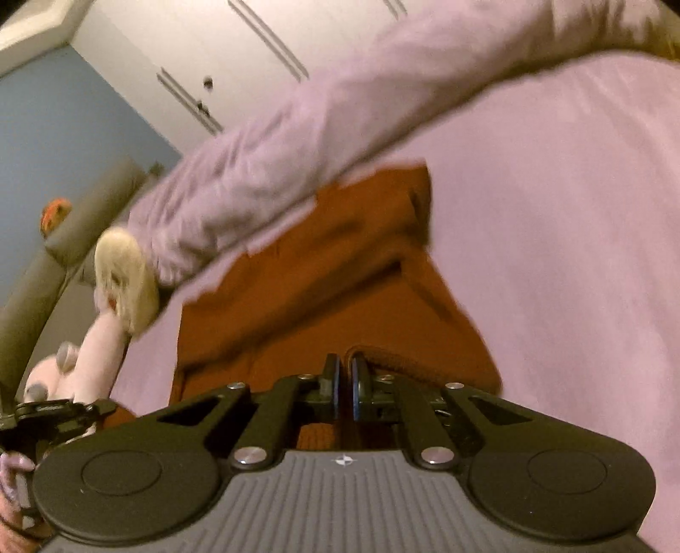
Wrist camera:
How far apart are the spot at pixel x=328, y=256 and the spot at pixel x=84, y=291 in real space, point to point?
=> Straight line: 1.469 m.
Depth reading at the spot at pixel x=328, y=256?
=> Approximately 0.342 m.
Which is farther out, the spot at pixel x=528, y=361 or the spot at pixel x=312, y=394?
=> I think the spot at pixel x=528, y=361.
Estimate how far from the lens the spot at pixel x=84, y=291 is.
=> It's about 1.141 m away.
Is the spot at pixel x=477, y=355 farther from the camera than the spot at pixel x=143, y=109, or is it the other way around?
=> The spot at pixel x=143, y=109 is further.
Tell me how far into the scene the spot at pixel x=232, y=393 sits, measured from the camera.
=> It's roughly 0.082 m from the lens.
